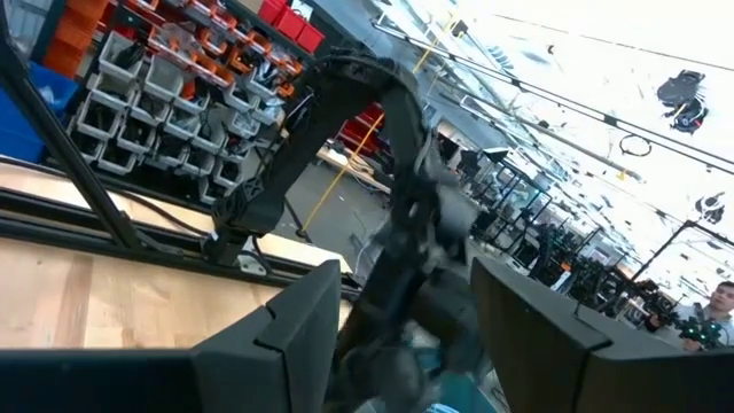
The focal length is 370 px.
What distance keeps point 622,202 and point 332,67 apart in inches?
205.64

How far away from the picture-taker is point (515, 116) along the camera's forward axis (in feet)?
17.25

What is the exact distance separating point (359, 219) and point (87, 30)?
9.211ft

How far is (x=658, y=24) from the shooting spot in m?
3.20

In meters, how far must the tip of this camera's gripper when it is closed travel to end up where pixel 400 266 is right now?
0.22

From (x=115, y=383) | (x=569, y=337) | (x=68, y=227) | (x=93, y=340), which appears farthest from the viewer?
(x=68, y=227)

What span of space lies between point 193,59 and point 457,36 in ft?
13.31

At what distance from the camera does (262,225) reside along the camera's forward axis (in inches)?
23.16

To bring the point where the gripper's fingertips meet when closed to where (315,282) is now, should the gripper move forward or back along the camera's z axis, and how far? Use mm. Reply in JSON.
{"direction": "back", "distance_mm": 23}

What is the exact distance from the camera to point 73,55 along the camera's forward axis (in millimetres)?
1826

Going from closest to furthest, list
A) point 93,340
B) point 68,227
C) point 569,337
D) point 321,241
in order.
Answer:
1. point 569,337
2. point 93,340
3. point 68,227
4. point 321,241

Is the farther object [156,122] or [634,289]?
[634,289]

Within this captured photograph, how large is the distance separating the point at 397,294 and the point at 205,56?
192.6 centimetres

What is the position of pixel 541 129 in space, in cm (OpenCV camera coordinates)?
(237.1, -108.4, 508.6)

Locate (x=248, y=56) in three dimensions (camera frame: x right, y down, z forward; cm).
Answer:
(-63.5, -78.7, 192.4)

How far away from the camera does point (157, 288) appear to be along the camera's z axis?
0.51 metres

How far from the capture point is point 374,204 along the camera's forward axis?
4.42 meters

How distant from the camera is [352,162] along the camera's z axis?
260.0 cm

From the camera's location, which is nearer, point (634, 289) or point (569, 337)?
point (569, 337)

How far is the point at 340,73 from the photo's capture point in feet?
1.49

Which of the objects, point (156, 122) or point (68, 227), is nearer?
point (68, 227)

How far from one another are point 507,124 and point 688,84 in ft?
6.95

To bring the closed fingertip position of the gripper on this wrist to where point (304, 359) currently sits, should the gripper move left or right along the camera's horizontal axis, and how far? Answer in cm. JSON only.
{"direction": "left", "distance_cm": 2.3}

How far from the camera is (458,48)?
500.8cm

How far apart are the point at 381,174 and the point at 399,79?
2.33m

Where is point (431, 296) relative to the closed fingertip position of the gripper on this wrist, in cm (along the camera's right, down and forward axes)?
(4.2, 5.7, 20.4)

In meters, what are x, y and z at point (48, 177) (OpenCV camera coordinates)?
(-0.476, -0.045, 0.543)
